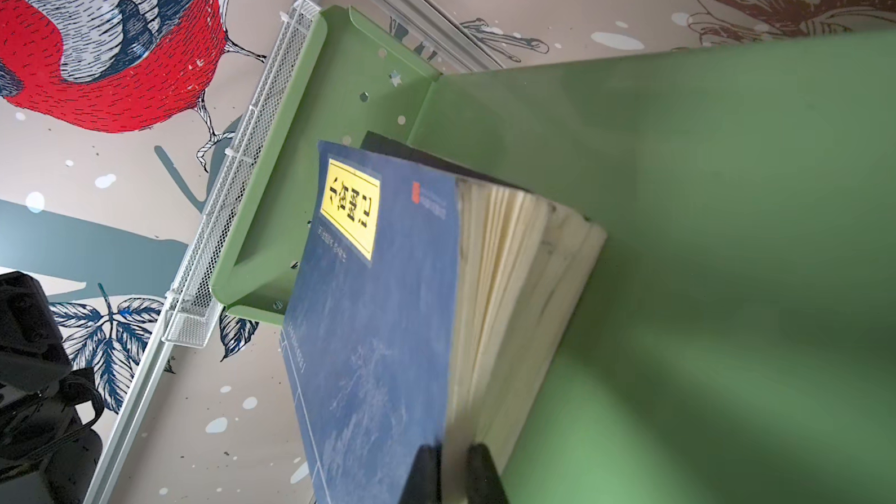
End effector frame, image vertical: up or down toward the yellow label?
Up.
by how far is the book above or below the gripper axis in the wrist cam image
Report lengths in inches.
1.4 inches up.
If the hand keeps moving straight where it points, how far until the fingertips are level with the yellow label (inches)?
Something like 4.8 inches.
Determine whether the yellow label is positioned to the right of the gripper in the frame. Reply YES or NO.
NO
